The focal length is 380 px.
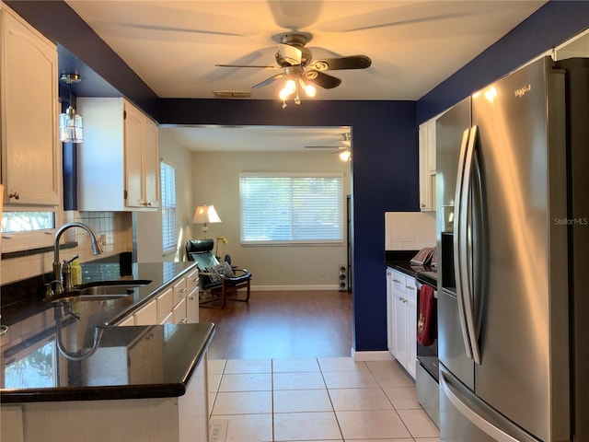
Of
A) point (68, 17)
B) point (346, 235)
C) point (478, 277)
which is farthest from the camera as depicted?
point (346, 235)

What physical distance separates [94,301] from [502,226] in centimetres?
190

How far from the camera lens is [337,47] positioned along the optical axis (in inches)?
93.0

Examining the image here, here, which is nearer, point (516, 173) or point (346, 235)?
point (516, 173)

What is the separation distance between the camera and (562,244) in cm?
115

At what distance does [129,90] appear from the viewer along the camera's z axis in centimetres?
262

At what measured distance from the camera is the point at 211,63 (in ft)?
8.50

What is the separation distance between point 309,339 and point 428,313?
2.02m

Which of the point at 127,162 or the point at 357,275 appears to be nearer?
the point at 127,162

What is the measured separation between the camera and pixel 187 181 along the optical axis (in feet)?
20.7

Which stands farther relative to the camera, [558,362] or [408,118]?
[408,118]

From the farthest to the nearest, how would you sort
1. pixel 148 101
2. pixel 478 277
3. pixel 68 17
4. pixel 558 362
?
pixel 148 101 → pixel 68 17 → pixel 478 277 → pixel 558 362

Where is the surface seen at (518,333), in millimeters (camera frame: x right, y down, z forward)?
(749, 377, 1262)

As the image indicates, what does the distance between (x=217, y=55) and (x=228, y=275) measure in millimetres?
3882

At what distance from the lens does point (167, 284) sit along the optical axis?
2377 millimetres

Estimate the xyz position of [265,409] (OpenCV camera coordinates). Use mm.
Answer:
(-198, 1283, 2572)

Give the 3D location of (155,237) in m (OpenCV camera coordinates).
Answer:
(-1.55, 0.18, 4.20)

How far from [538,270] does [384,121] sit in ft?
8.33

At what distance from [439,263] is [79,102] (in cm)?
244

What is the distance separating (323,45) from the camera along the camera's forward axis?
2.33 metres

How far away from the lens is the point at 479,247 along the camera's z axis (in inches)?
56.0

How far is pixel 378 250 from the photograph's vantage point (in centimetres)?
348

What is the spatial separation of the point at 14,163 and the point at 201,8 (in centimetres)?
113
